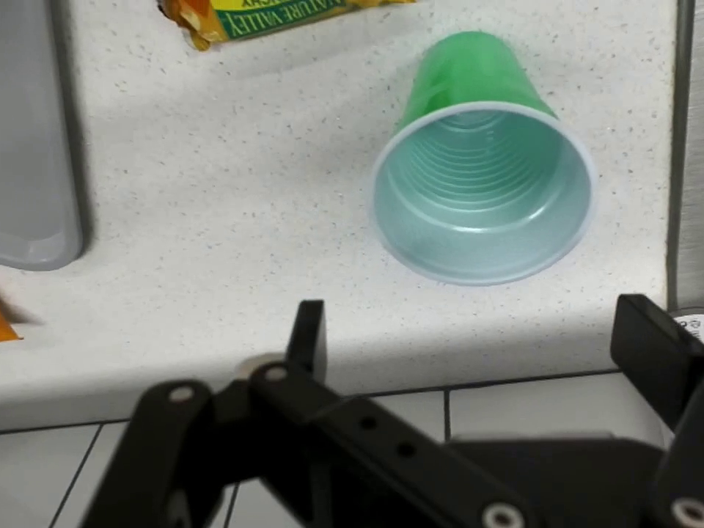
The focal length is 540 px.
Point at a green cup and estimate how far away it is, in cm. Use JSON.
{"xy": [483, 204], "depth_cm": 27.4}
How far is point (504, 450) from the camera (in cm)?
9.0
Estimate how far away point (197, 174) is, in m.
0.37
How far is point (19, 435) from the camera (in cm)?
65.0
